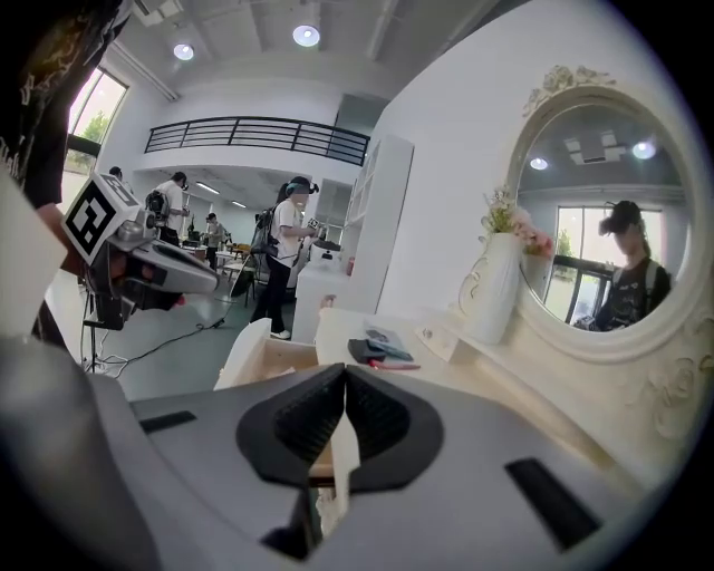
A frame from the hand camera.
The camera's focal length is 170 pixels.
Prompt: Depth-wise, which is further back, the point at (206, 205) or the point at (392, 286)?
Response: point at (206, 205)

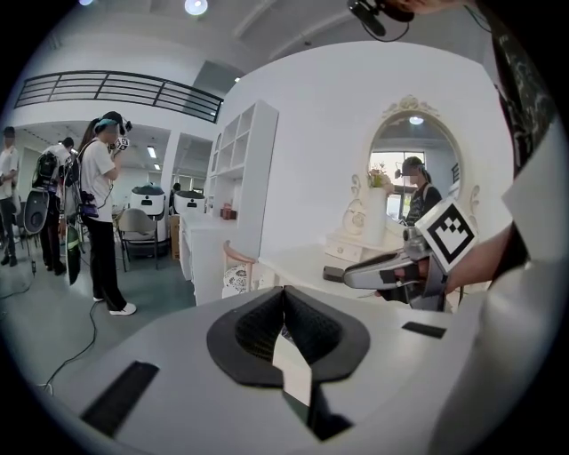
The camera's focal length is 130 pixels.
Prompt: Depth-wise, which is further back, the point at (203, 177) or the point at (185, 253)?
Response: point at (203, 177)

